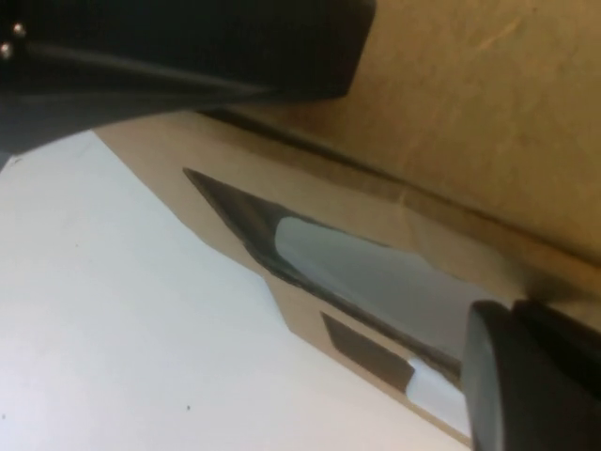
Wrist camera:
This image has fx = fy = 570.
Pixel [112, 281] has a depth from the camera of 515 millimeters.
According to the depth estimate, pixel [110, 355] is 475 millimeters from the camera.
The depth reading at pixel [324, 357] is 417 millimeters.
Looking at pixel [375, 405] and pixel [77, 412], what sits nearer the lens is pixel [375, 405].
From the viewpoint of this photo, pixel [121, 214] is 552 millimeters away.
